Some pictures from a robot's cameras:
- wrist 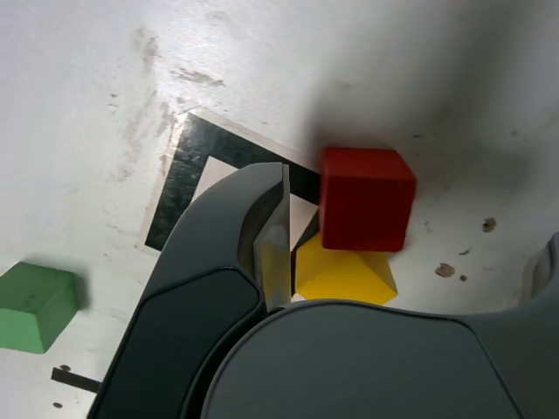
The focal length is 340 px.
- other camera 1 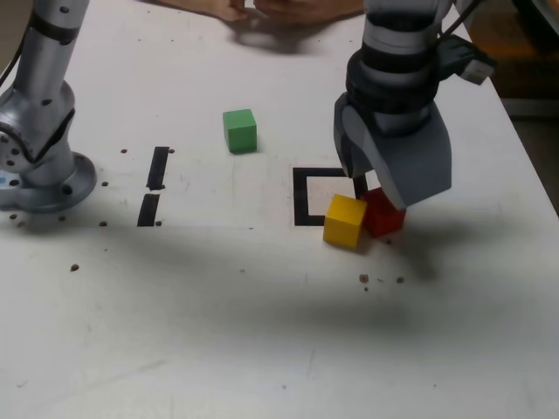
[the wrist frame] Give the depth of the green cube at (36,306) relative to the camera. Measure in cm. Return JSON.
{"answer_cm": 21.8}
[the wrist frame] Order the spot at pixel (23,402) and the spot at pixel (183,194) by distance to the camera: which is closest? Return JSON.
{"answer": "spot at pixel (183,194)"}
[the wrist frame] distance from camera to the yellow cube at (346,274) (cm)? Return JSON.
{"answer_cm": 18.8}
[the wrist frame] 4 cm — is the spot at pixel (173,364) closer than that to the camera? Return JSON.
{"answer": false}
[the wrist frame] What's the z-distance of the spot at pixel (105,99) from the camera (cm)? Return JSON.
{"answer_cm": 18.5}
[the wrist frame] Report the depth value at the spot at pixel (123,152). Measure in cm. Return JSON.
{"answer_cm": 19.9}
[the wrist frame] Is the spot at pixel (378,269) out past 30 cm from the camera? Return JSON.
{"answer": false}
